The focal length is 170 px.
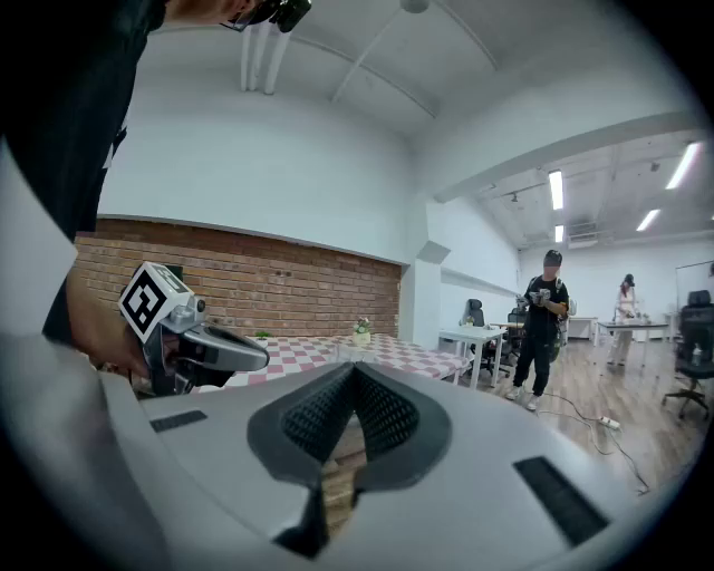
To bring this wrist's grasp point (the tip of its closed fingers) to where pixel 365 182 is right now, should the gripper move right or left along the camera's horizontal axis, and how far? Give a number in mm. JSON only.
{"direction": "right", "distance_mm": 73}

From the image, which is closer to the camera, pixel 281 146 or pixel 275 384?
pixel 275 384

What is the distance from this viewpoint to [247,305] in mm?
1001

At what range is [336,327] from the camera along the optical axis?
131.5 centimetres

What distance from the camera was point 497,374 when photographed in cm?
165.6

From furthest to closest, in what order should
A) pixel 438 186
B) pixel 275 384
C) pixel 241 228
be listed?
1. pixel 438 186
2. pixel 241 228
3. pixel 275 384

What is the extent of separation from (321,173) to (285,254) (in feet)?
2.31

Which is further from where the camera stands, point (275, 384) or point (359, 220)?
point (359, 220)

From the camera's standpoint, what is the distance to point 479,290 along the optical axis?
8.740 ft

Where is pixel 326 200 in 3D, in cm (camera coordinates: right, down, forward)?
(-24.0, -61.5, 119.1)

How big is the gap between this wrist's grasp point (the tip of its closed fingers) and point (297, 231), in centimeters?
111.6

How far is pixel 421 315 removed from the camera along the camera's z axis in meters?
1.54

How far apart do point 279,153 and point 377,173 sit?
908 millimetres

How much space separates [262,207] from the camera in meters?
0.96

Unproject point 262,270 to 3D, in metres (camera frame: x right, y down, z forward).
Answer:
(-0.655, -0.076, 1.068)

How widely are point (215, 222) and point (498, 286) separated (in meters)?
4.27

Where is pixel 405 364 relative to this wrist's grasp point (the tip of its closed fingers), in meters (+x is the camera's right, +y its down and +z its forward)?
(0.241, 0.355, 0.660)

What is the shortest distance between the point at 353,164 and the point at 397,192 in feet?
1.75

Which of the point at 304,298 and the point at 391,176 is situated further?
the point at 391,176

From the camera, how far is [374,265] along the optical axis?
5.053 ft

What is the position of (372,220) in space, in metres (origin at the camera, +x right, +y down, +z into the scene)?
(0.120, -0.525, 1.394)

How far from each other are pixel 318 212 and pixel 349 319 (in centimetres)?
87.6

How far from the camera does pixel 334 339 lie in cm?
117.9

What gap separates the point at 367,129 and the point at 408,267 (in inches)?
61.81

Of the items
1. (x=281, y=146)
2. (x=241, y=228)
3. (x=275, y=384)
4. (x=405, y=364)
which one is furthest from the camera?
(x=281, y=146)

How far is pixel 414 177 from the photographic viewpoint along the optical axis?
67.67 inches

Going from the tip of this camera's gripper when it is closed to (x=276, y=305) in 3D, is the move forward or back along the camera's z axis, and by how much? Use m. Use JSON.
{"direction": "forward", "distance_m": 0.993}
